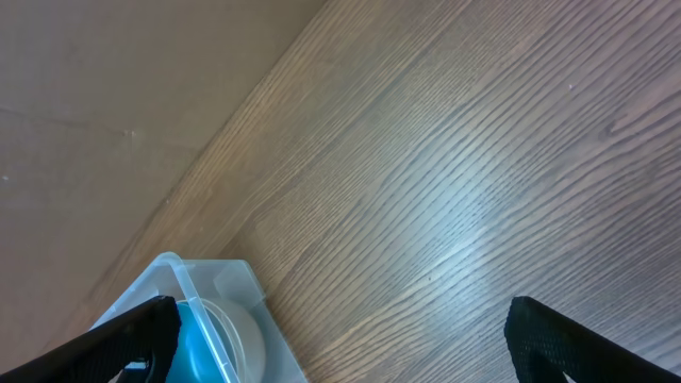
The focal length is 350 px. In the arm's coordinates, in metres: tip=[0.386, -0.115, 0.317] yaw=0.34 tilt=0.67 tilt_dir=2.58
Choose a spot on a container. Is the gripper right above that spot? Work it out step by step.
Container: pixel (214, 286)
Where the gripper would land: (465, 242)
Gap right in the image ≈ -0.325 m
Gap up in the image ≈ -0.070 m
Image right, in the arm's axes = (cos(yaw), sin(yaw)) = (cos(0.34), sin(0.34)) = (0.943, 0.333)
Image up, in the arm's axes = (-sin(yaw), cos(yaw)) = (-0.333, 0.943)
Move = gap right * image right + gap up * image up = -0.325 * (0.943, 0.333) + (-0.070) * (-0.333, 0.943) = (-0.283, -0.174) m
Goal = tip + move = (0.386, -0.115) + (-0.283, -0.174) = (0.103, -0.289) m
Length of the move = sqrt((-0.283)^2 + (-0.174)^2) = 0.332 m
Lined up (within 0.02 m)? 0.332 >= 0.02, so no
